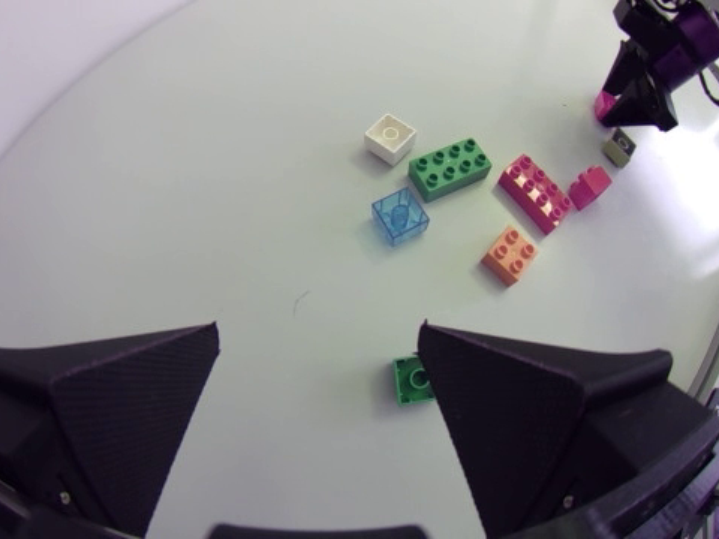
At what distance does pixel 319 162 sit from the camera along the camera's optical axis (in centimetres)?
28.2

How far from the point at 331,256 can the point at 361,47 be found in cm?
25.2

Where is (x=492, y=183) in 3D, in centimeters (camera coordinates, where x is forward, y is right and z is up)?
(26.9, 11.5, 7.1)

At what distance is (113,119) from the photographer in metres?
0.325

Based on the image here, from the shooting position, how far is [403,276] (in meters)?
0.250

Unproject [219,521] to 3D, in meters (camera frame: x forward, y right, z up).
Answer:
(0.199, -0.101, -0.204)

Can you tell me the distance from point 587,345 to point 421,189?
0.621 ft

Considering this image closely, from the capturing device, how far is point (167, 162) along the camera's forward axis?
0.966 feet

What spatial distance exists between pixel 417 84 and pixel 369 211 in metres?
0.154

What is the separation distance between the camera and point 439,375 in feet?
0.345

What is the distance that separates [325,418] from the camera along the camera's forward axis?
0.224 meters

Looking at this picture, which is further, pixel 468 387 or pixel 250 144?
pixel 250 144

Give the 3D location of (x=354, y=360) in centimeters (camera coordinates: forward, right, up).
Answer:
(23.5, -0.3, -6.4)

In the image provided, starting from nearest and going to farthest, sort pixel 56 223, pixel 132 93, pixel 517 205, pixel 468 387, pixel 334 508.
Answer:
pixel 468 387 < pixel 334 508 < pixel 517 205 < pixel 56 223 < pixel 132 93

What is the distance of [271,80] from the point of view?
1.043 feet

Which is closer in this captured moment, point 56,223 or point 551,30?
point 56,223

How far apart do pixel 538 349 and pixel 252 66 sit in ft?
1.293

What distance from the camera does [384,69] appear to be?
313 mm

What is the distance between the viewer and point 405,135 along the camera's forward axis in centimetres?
26.7

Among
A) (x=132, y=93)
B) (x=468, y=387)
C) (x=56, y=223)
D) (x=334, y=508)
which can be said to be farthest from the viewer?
(x=132, y=93)

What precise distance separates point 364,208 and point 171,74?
32.6 centimetres

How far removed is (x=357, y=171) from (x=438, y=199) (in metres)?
0.071
